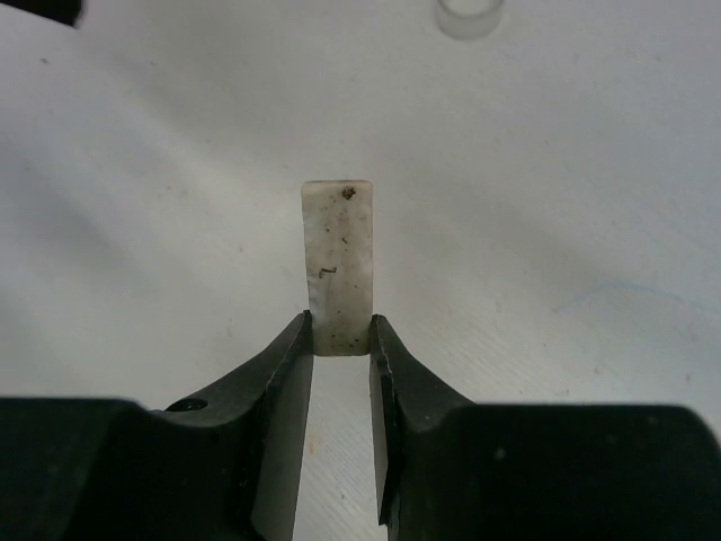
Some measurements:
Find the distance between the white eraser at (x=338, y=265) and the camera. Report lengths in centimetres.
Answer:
13.3
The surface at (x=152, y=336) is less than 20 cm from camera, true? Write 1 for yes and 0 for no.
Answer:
0
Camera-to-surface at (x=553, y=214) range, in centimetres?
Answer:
27.6
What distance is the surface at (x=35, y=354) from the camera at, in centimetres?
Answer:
30.4
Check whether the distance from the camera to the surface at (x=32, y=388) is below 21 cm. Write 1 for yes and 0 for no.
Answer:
0
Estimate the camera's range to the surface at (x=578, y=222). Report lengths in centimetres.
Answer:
27.3
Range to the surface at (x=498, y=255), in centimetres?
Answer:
27.5
